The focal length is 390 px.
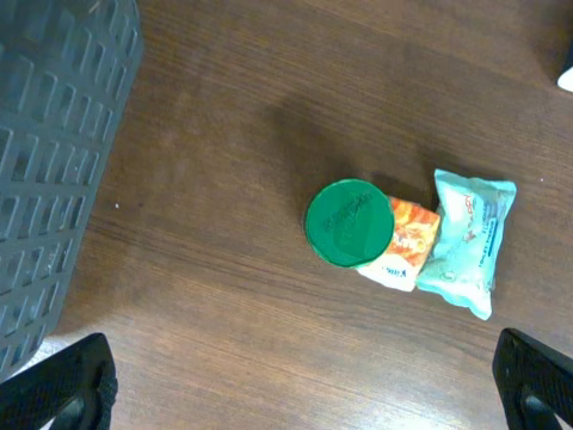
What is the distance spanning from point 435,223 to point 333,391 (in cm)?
18.4

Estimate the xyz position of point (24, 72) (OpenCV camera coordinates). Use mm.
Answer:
(-134, -73, 204)

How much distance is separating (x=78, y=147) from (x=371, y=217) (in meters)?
0.224

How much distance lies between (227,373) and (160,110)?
0.834ft

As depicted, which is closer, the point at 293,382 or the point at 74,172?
the point at 74,172

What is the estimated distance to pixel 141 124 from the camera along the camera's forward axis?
36.7cm

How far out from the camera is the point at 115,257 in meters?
0.369

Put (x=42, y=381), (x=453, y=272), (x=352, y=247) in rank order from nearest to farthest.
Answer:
(x=42, y=381)
(x=352, y=247)
(x=453, y=272)

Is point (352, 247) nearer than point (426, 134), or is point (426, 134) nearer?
point (352, 247)

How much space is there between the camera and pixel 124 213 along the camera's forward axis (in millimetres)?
368

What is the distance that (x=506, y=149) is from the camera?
362 mm

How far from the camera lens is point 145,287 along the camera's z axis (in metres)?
0.368

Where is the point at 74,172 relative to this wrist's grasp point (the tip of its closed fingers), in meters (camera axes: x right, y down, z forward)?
(-0.165, -0.066, 0.207)

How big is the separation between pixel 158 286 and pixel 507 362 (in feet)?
1.086

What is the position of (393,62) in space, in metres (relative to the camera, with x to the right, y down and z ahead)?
(0.102, -0.145, 0.363)

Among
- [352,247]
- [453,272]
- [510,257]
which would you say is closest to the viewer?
[352,247]

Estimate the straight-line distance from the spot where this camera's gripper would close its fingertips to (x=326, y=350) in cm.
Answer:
28.9

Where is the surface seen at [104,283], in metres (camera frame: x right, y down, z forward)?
(-0.169, 0.064, 0.369)

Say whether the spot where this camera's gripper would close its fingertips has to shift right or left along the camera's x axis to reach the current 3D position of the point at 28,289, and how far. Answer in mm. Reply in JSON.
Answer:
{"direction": "left", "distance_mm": 190}

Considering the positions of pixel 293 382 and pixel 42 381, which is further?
pixel 293 382

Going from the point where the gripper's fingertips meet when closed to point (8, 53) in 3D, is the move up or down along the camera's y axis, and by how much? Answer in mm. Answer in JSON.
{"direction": "up", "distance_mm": 110}

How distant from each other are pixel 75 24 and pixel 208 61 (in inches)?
5.64

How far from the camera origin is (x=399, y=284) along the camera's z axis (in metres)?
0.341

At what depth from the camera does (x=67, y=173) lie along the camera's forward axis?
0.955ft

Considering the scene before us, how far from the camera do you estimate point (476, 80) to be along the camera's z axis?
36.2 centimetres

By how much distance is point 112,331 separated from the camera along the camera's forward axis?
1.211ft
